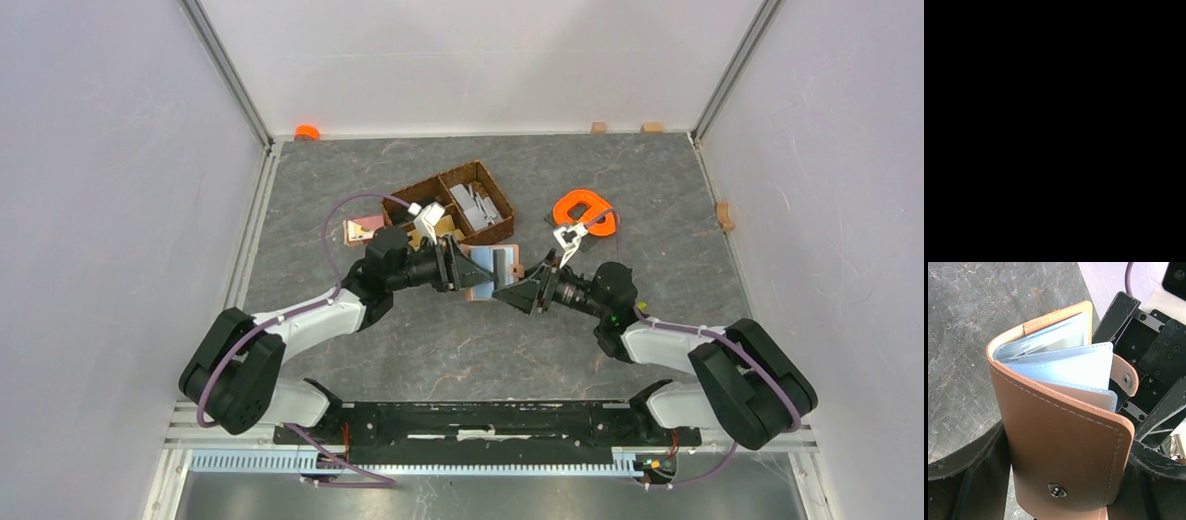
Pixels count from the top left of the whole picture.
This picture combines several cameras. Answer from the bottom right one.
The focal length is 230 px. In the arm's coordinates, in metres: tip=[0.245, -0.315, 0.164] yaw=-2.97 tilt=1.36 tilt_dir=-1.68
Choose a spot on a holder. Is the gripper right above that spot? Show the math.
Holder: at (1064, 440)
Where the gripper would land: (936, 440)
Gap right in the image ≈ -0.042 m (measured in the arm's xy plane; from this camera angle, the point appears right of the landing spot)
Gap up in the image ≈ -0.020 m
Image right, in the arm's axes = (cos(yaw), sin(yaw)) = (cos(-2.97), sin(-2.97)) = (-0.985, -0.171)
Image up, in the arm's axes = (-sin(yaw), cos(yaw)) = (0.171, -0.985)
Move = gap right × image right + gap up × image up = -0.042 × (-0.985, -0.171) + (-0.020) × (0.171, -0.985) = (0.038, 0.027) m
New position = tip + move = (0.245, -0.315) + (0.038, 0.027) = (0.283, -0.288) m
Length of the move = √(0.038² + 0.027²) = 0.047 m
Lined up (within 0.02 m)? 0.047 ≥ 0.02, so no
